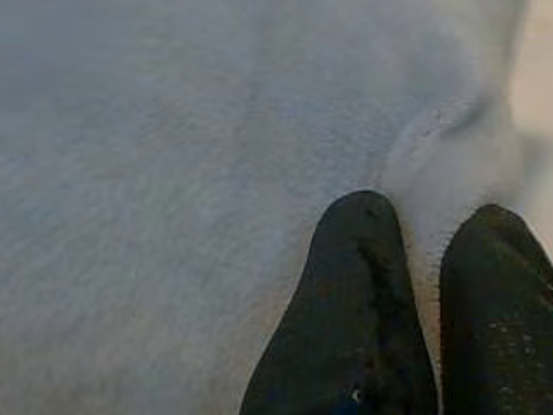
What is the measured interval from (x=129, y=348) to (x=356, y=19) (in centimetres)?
6.9

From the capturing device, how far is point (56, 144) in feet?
0.35

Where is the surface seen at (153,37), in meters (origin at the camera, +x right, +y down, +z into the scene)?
(-0.021, -0.029, 0.122)

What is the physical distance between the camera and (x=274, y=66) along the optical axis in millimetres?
121

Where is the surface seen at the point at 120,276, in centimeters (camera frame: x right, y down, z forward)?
(-2.1, 0.9, 9.9)

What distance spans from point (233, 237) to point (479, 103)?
45 millimetres

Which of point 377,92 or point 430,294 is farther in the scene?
point 377,92

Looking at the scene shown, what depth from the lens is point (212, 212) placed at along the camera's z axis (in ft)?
0.35

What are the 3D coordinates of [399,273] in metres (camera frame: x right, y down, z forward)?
(0.014, 0.007, 0.077)

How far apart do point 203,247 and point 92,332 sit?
0.061 feet

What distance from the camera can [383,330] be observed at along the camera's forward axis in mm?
68

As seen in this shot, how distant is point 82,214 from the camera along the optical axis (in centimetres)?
10.3

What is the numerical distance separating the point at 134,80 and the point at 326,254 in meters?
0.05

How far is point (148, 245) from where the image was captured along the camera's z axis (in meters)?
0.10

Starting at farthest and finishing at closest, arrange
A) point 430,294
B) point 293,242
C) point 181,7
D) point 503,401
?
point 181,7 → point 293,242 → point 430,294 → point 503,401

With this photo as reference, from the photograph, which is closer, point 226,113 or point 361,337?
point 361,337

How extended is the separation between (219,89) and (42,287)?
0.04 meters

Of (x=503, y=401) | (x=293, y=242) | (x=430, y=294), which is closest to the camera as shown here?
(x=503, y=401)

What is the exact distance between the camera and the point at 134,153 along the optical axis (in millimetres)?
110

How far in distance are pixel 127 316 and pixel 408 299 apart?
0.134ft

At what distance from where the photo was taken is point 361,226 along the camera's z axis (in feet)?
0.27

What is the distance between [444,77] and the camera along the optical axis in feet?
0.38
